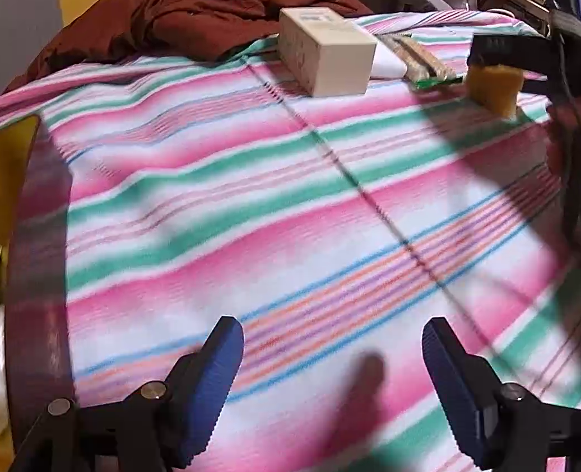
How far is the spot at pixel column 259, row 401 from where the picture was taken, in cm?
13.1
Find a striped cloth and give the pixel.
column 284, row 197
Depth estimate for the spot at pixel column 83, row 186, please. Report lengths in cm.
19.6
